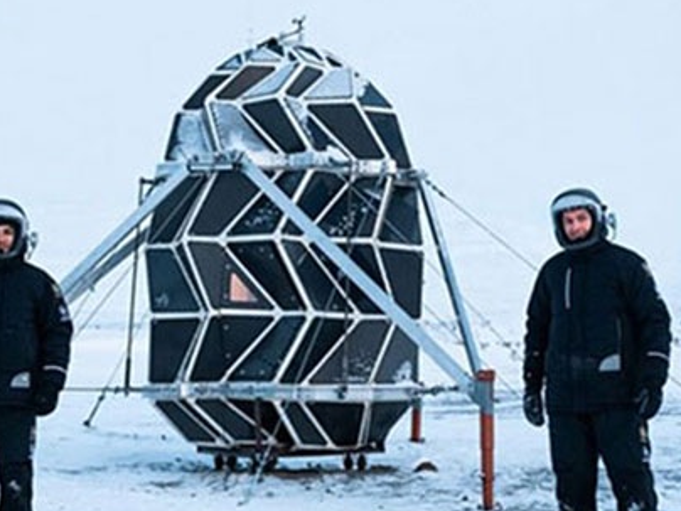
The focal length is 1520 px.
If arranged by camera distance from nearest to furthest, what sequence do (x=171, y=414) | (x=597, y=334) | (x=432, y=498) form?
(x=597, y=334)
(x=432, y=498)
(x=171, y=414)

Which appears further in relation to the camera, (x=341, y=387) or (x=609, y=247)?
(x=341, y=387)

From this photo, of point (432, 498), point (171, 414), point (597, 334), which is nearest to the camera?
point (597, 334)

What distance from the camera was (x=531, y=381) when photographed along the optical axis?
7.79m

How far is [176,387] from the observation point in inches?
586

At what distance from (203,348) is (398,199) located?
250 centimetres

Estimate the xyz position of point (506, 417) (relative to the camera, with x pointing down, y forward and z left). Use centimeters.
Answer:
(259, 2445, -266)

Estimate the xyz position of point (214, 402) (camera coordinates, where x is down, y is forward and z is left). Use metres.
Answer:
(1.44, 14.91, 1.23)

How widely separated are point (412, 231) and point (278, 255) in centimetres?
164

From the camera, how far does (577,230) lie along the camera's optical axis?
24.8 feet

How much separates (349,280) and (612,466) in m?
7.57

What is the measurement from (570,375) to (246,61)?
365 inches

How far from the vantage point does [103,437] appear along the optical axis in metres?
19.6

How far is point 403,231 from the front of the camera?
15.5 m

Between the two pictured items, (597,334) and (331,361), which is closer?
(597,334)

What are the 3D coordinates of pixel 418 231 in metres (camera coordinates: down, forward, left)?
(-0.25, 15.92, -0.82)

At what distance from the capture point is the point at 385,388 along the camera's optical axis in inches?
585

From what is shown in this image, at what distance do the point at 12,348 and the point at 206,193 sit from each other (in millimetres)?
7312

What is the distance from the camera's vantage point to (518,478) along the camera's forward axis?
14.7 meters

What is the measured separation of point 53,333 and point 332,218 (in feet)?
23.3

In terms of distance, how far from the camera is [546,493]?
13293mm

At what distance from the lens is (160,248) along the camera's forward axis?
50.8 ft

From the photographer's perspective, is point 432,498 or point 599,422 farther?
point 432,498
